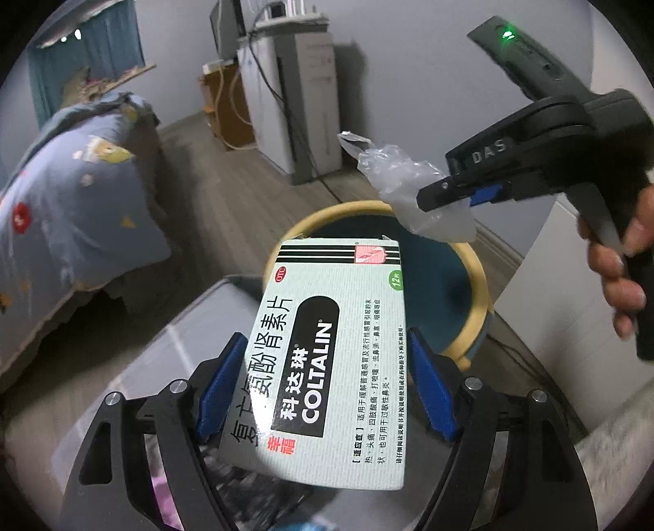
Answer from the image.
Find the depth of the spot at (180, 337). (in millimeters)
About 272 mm.

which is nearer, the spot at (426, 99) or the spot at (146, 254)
The spot at (146, 254).

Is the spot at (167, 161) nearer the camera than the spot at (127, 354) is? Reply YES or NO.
NO.

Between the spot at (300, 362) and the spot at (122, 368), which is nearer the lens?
The spot at (300, 362).

